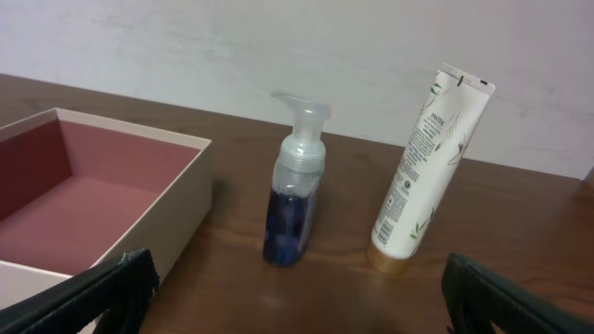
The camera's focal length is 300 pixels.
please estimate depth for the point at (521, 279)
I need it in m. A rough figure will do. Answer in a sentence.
From the lens, the point at (521, 279) is about 0.34 m away.
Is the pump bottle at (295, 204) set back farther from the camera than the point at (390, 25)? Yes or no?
no
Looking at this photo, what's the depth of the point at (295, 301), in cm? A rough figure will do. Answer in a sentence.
The point at (295, 301) is at a depth of 28 cm.
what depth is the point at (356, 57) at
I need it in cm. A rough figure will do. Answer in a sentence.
The point at (356, 57) has a depth from the camera of 53 cm.
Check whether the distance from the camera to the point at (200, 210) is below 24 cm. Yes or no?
no
